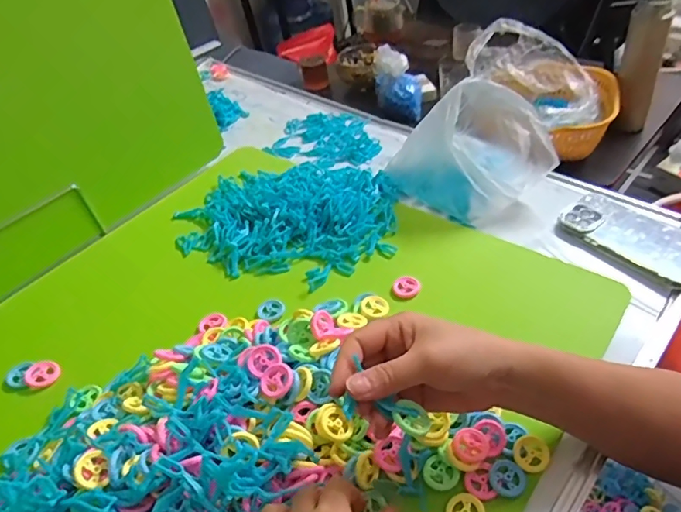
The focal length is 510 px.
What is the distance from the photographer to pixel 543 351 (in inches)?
14.21

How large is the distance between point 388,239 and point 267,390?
0.256 m

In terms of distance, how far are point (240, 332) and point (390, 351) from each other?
0.206 metres

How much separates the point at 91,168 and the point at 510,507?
683mm

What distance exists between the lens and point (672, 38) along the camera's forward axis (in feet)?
4.570

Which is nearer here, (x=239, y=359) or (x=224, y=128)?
(x=239, y=359)

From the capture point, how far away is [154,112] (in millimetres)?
739

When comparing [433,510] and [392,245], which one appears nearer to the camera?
[433,510]

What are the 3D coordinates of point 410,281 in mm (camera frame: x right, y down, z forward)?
(79, 29, 555)

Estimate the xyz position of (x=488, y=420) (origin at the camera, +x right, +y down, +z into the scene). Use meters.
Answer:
(0.125, 0.138, 0.407)

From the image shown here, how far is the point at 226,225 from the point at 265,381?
0.270 m

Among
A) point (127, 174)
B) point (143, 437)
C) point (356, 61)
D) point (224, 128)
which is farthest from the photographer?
point (356, 61)

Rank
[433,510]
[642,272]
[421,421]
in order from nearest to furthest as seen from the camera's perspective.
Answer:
1. [421,421]
2. [433,510]
3. [642,272]

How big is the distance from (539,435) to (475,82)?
1.321 feet

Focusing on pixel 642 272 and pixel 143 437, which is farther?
pixel 642 272

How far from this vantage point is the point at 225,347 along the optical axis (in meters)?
0.502

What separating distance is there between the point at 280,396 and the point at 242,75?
2.365 feet

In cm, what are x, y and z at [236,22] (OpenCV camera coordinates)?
(-30.6, -70.1, 166.0)

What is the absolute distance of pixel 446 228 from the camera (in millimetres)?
615

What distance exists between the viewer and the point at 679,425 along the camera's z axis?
34.3 centimetres

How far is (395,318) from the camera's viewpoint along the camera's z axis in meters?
0.368

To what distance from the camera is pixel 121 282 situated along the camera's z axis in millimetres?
660

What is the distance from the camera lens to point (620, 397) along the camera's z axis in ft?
1.149
